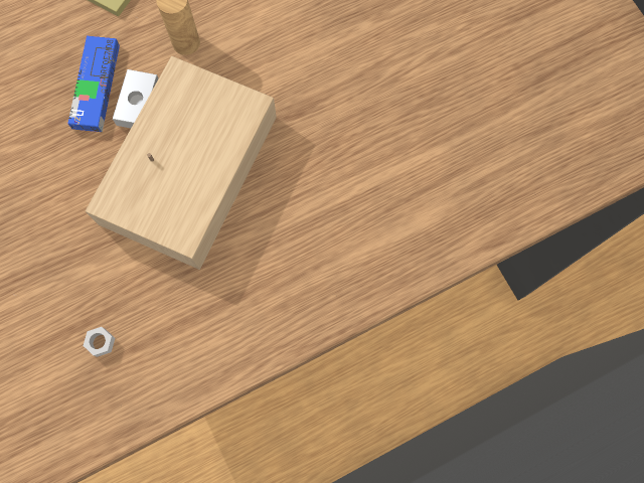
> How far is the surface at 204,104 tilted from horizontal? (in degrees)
0°
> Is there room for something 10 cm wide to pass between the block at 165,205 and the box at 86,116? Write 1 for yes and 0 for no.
0
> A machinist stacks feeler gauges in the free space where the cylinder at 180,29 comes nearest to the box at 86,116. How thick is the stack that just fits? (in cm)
6 cm
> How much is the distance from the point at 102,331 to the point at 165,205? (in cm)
14 cm
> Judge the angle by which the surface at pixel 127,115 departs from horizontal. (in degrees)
1°
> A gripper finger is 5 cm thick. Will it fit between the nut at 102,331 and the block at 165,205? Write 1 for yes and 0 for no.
1
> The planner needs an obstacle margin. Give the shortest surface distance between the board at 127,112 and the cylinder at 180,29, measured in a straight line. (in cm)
4 cm
